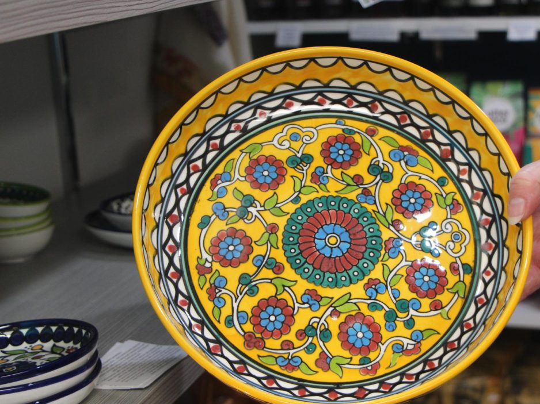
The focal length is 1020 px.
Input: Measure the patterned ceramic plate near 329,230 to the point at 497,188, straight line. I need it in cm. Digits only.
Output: 11.9
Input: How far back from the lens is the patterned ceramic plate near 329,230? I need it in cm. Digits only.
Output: 71.2
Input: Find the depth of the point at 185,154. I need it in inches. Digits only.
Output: 26.8
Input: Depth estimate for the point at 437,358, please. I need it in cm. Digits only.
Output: 67.0
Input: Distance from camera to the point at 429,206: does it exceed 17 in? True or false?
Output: true
